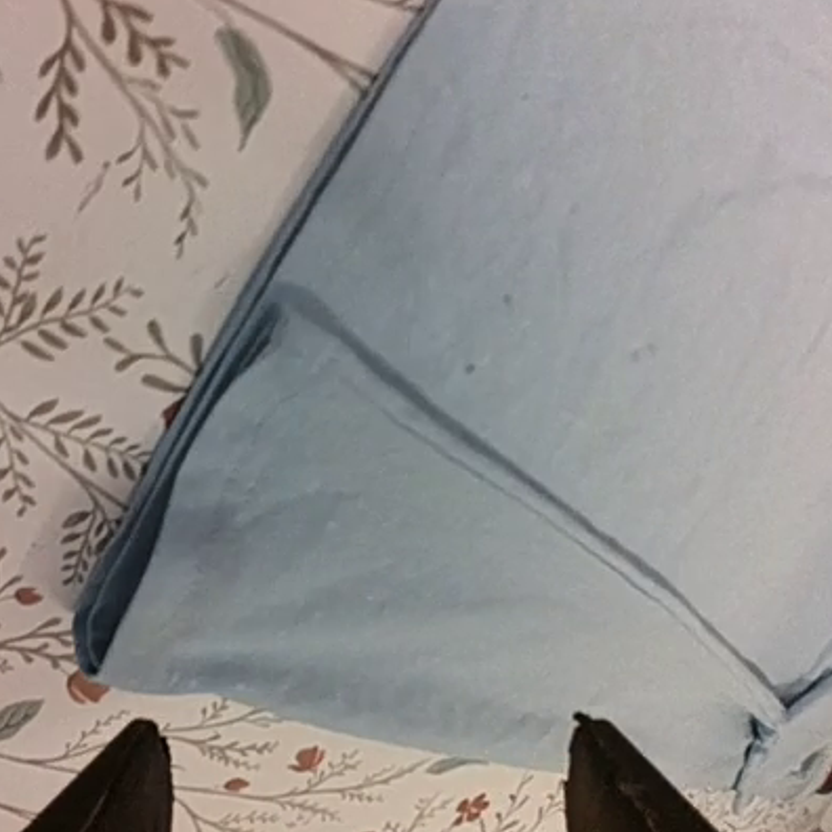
Q: The blue cloth near [591, 404]: how far in front of the fingers, along the direction the hand points? Measure in cm. Just the number.
A: 14.0
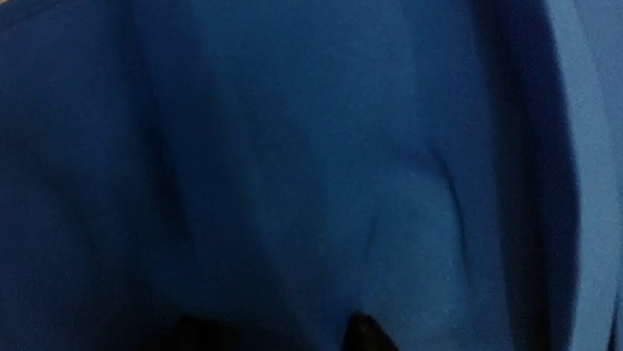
Q: The garment near [269, 124]: how far in front of the fingers, along the direction the hand points? Measure in cm. Just the number.
A: 3.1
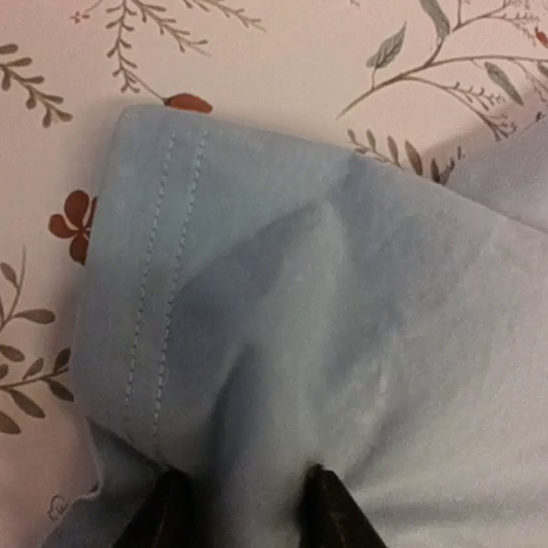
Q: The pale blue cloth near [298, 305]: how far in front of the fingers, along the direction the hand points? Measure in cm. Just the number.
A: 2.4
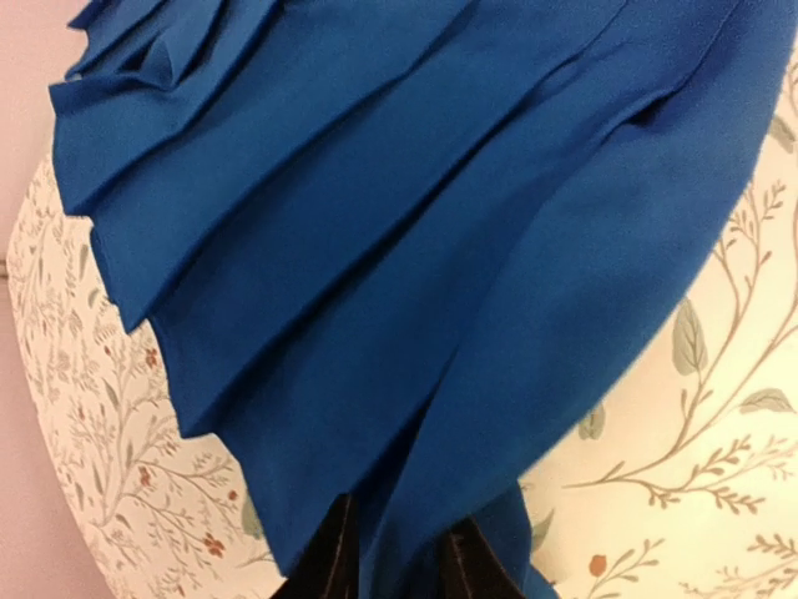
Q: The blue cloth near [397, 225]: how far in front of the fingers, along the direction the hand points? Measure in cm. Just the number.
A: 9.6
